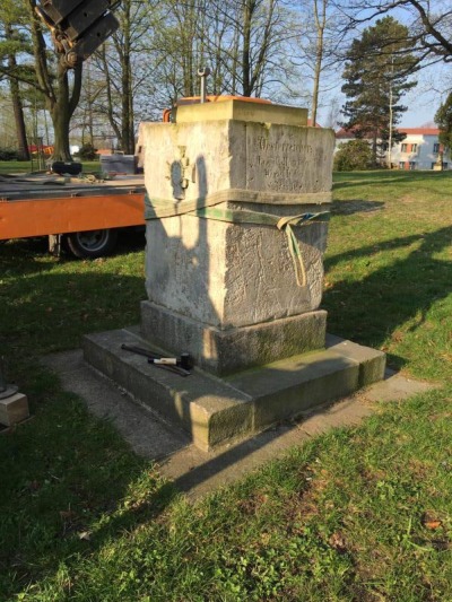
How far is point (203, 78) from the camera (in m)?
3.797
